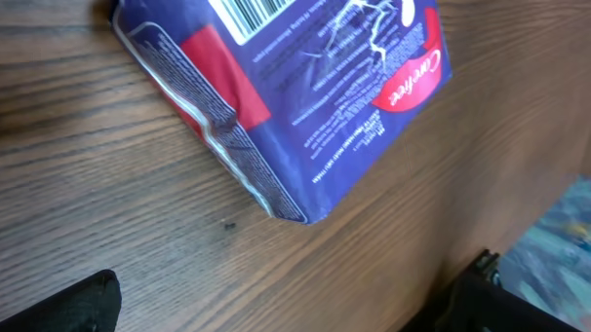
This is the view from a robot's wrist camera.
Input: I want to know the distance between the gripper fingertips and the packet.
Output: 7.4 centimetres
